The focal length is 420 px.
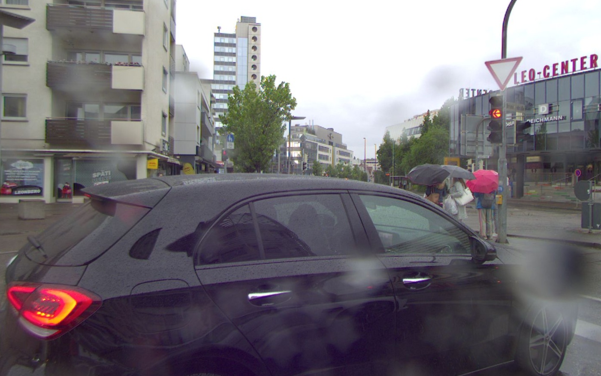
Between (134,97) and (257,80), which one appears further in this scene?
(257,80)

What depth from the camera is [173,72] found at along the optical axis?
1243 inches

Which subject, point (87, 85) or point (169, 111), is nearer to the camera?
point (87, 85)

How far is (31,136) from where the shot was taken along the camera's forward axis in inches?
833

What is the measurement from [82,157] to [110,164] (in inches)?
56.9

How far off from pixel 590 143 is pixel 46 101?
4390 cm

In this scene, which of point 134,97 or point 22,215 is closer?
point 22,215

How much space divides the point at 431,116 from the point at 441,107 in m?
2.31

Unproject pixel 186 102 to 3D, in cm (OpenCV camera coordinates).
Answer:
(-870, -624, 3185)

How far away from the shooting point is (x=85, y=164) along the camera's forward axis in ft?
70.9

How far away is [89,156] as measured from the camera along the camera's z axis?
21.6 meters

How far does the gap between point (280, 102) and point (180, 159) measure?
8.16 metres

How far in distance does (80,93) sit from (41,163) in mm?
4227

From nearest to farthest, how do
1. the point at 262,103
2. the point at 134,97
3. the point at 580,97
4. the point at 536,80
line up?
the point at 536,80 → the point at 134,97 → the point at 262,103 → the point at 580,97

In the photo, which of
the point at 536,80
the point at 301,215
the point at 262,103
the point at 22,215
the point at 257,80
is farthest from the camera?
the point at 257,80

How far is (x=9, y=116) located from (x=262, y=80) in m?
16.3

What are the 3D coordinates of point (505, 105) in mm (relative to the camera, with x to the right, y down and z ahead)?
(4882, -1886, 10111)

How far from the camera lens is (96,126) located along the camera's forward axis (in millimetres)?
23062

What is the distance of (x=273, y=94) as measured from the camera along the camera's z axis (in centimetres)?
3048

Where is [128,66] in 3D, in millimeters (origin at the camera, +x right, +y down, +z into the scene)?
(-8870, -6043, 21413)

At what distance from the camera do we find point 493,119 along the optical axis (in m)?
48.3

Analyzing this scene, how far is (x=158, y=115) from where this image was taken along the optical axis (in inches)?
1031

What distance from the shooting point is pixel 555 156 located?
47.6 m
